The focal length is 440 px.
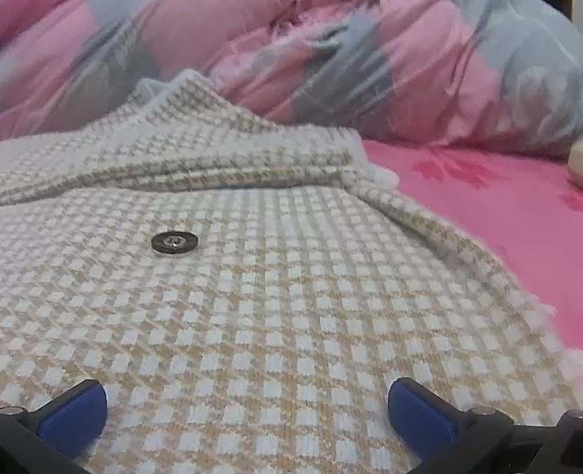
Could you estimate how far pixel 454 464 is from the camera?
0.07 meters

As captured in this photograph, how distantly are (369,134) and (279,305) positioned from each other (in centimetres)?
42.1

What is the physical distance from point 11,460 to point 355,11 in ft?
2.43

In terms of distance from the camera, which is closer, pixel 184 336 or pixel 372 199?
pixel 184 336

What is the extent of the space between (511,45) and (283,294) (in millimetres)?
592

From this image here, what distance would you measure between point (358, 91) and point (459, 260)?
365 mm

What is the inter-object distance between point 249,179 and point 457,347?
226 mm

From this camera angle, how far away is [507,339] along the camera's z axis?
17.3cm

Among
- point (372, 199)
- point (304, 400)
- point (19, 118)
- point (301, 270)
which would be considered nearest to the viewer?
point (304, 400)

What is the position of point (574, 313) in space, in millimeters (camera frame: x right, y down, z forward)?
(168, 40, 219)

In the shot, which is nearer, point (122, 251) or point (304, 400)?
point (304, 400)

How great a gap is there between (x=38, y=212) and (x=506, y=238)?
0.36m

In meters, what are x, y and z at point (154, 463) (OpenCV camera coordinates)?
(-0.040, 0.067, 0.114)

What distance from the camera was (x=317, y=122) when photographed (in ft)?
1.83

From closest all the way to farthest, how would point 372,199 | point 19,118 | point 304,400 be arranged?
point 304,400, point 372,199, point 19,118

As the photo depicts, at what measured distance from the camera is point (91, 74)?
1.738 ft

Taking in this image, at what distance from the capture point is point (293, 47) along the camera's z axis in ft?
1.74

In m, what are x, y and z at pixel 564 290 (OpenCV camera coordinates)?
(0.178, 0.029, 0.245)

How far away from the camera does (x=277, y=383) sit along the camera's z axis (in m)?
0.15

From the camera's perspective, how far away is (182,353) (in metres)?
0.16

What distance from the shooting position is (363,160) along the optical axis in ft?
1.47

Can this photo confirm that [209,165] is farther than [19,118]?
No

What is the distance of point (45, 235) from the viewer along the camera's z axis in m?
0.25
